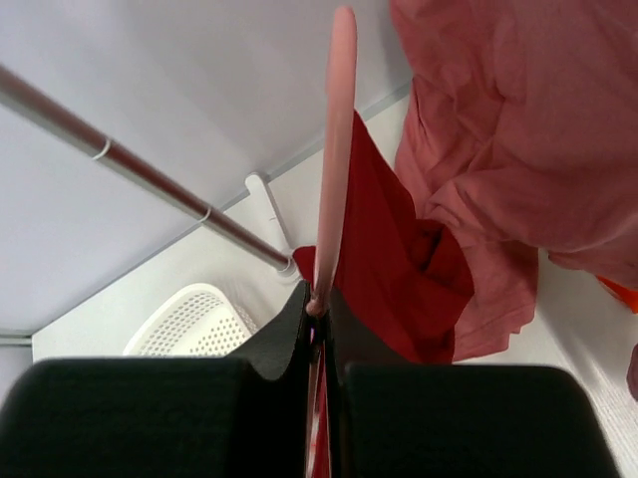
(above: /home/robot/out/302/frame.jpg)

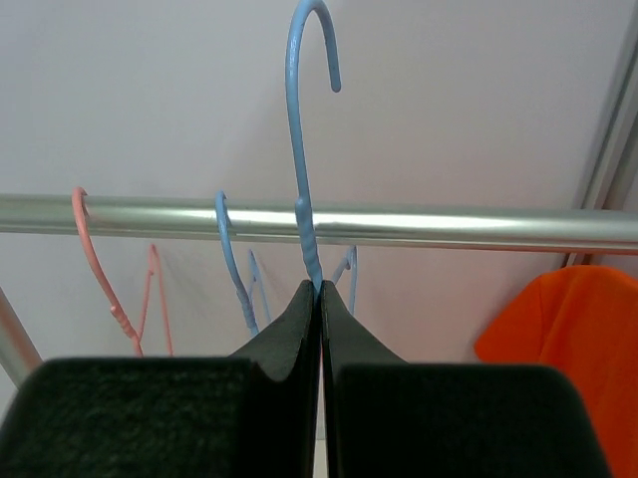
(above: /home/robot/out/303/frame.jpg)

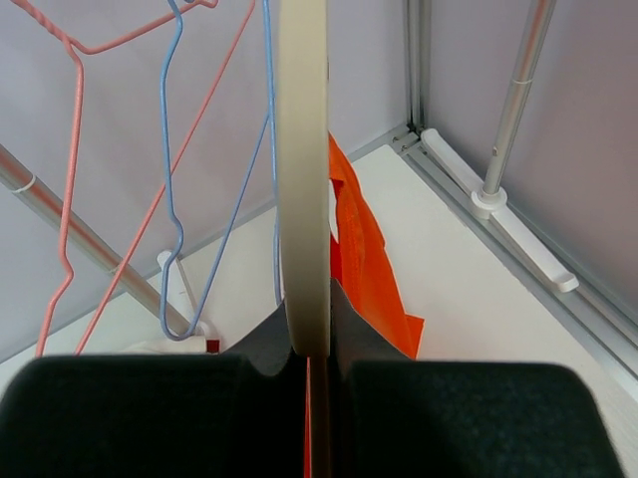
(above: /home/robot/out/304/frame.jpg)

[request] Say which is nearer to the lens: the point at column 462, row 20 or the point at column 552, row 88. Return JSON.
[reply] {"answer": "point at column 552, row 88"}
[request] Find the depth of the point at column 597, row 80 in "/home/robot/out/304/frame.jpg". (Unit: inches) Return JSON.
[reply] {"answer_in": 16.2}
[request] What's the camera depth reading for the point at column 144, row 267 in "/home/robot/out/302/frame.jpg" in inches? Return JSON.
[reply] {"answer_in": 30.0}
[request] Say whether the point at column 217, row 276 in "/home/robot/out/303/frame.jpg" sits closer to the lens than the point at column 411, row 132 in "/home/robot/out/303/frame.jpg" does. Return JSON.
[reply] {"answer": false}
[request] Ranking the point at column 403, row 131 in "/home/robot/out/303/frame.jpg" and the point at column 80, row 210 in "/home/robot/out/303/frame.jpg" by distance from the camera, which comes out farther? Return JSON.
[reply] {"answer": "point at column 403, row 131 in \"/home/robot/out/303/frame.jpg\""}
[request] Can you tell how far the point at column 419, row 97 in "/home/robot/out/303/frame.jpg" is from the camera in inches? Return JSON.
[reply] {"answer_in": 14.1}
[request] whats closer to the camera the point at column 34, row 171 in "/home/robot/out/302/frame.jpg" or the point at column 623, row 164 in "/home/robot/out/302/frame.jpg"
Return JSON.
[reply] {"answer": "point at column 623, row 164 in \"/home/robot/out/302/frame.jpg\""}
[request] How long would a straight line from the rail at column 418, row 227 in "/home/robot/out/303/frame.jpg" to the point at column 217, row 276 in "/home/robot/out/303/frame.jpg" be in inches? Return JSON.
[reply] {"answer_in": 13.8}
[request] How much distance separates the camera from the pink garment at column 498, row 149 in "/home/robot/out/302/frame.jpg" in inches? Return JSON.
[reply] {"answer_in": 18.8}
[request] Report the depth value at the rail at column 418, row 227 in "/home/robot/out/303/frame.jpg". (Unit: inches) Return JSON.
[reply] {"answer_in": 6.7}
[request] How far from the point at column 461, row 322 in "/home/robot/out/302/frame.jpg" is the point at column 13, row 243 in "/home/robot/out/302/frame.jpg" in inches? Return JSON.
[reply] {"answer_in": 26.6}
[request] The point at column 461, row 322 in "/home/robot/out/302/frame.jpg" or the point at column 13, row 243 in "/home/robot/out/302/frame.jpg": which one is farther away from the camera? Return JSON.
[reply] {"answer": "point at column 13, row 243 in \"/home/robot/out/302/frame.jpg\""}
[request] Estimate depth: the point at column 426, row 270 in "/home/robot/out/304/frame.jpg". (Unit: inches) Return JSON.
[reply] {"answer_in": 23.8}
